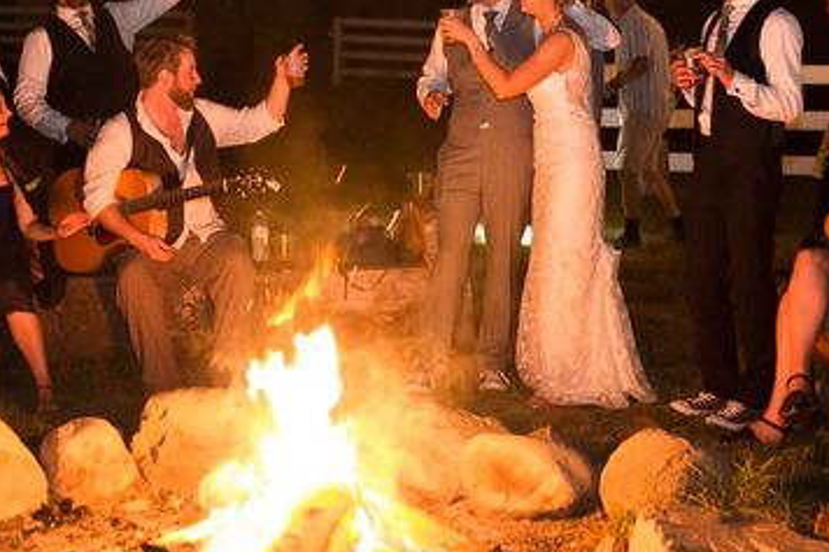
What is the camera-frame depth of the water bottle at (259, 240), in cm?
864.8
